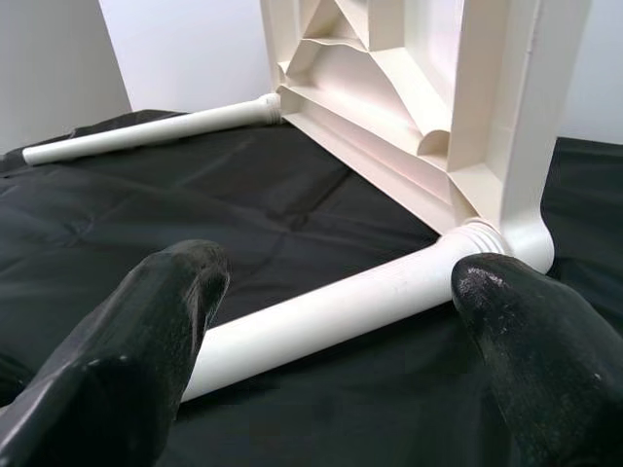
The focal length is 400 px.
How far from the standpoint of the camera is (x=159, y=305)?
0.218 ft

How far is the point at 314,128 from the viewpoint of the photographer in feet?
1.631

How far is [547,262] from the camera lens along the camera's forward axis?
22.3 cm

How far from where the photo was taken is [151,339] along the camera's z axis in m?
0.061

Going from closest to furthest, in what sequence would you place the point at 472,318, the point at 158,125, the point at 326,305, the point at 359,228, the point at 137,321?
1. the point at 137,321
2. the point at 472,318
3. the point at 326,305
4. the point at 359,228
5. the point at 158,125

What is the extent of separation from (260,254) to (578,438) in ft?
0.795

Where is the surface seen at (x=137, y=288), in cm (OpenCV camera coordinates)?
(-3.0, 1.1, 7.0)

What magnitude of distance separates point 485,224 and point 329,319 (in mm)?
108

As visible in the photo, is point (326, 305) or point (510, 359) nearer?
point (510, 359)

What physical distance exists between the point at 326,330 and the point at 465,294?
0.360ft

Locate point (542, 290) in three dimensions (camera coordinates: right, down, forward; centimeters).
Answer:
(4.3, 1.2, 7.2)

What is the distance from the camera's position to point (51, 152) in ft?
1.668

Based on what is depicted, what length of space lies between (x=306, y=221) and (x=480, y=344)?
246mm

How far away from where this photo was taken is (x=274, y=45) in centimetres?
57.7

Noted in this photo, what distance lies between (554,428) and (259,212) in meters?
0.298

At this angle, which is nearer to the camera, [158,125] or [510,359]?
[510,359]

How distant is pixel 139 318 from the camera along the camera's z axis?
0.206 feet

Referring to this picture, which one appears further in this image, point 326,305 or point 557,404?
point 326,305

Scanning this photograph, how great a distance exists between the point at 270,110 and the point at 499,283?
51.0cm

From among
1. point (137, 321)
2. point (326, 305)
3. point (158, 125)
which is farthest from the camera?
point (158, 125)

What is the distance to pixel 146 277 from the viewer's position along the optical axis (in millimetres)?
74

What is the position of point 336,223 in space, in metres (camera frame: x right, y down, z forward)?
(0.022, -0.003, 0.323)

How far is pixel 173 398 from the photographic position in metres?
0.069
